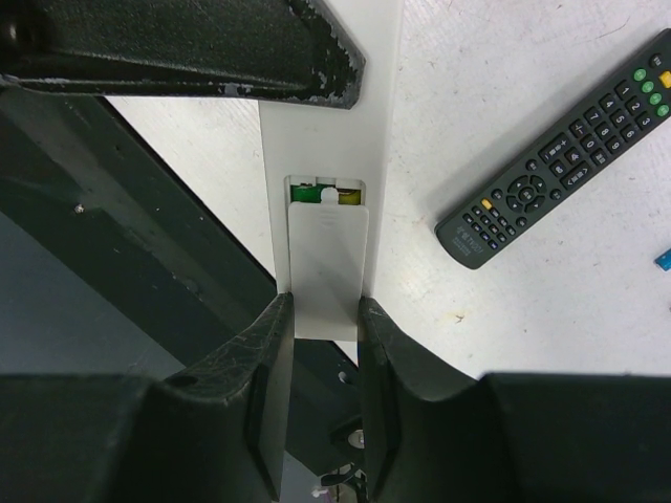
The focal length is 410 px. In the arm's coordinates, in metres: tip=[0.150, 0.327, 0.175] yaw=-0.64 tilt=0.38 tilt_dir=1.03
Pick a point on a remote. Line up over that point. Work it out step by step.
Remote: at (627, 105)
Going straight down, the gripper lands at: (325, 301)
Offset right in the picture ≈ 0.181 m
Offset up in the picture ≈ 0.047 m
Picture right, in the arm's axes = (cos(yaw), sin(yaw)) = (cos(-0.64), sin(-0.64)) = (0.802, -0.597)
Picture up, in the arm's axes = (-sin(yaw), cos(yaw)) = (0.597, 0.802)
Move = offset right × picture right + offset up × picture up = 0.181 × (0.802, -0.597) + 0.047 × (0.597, 0.802) = (0.173, -0.070) m
Target = tip + move = (0.150, 0.327) + (0.173, -0.070) = (0.323, 0.257) m
Distance to move = √(0.173² + (-0.070)²) = 0.187 m
Lined up to begin with (within 0.02 m)? 0.187 ≥ 0.02, so no
